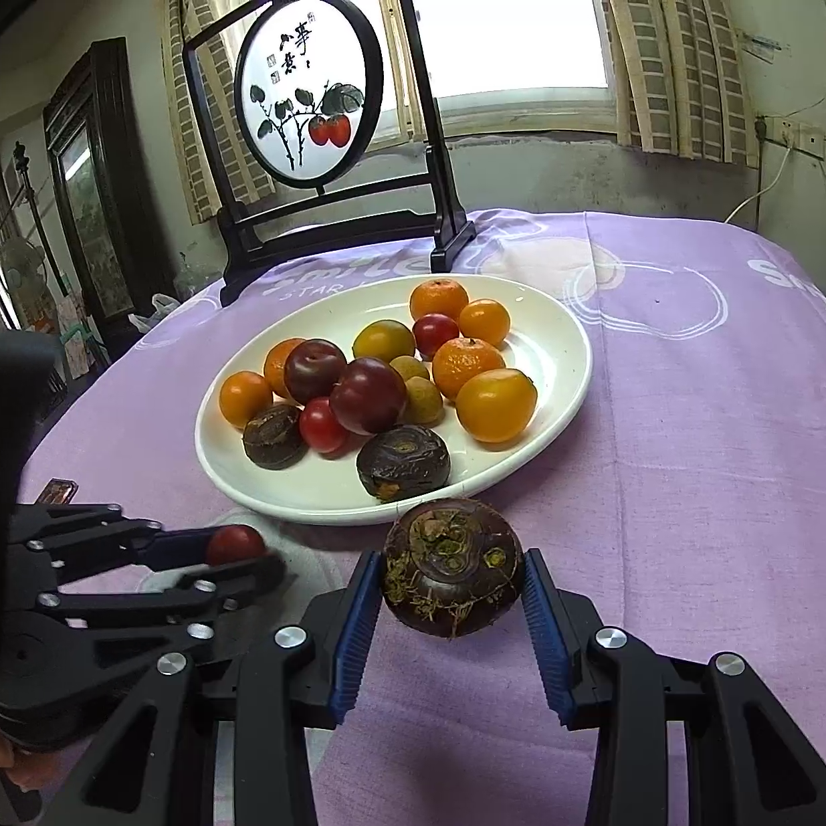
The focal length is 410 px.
Operator: The arm nudges the red tomato located at (318, 424) directly toward the dark brown fruit located at (455, 572). In which image direction does the red tomato located at (318, 424) move, right or left?
Robot: right
Operator: If this photo were mirrored horizontally, which would appear on the right, the dark brown fruit located at (455, 572) or the red tomato located at (318, 424)?
Robot: the red tomato
Operator: If the image centre were the origin and the x-axis pointed right, would the white plate located at (548, 345)'s x value be positive or negative?
Robot: positive
